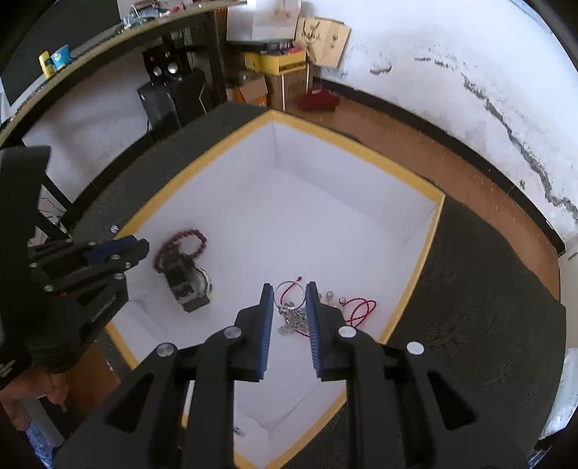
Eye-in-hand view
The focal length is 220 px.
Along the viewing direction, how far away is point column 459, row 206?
32.7 cm

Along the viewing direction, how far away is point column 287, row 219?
30.3 cm

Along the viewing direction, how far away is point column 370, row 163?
23.2 cm

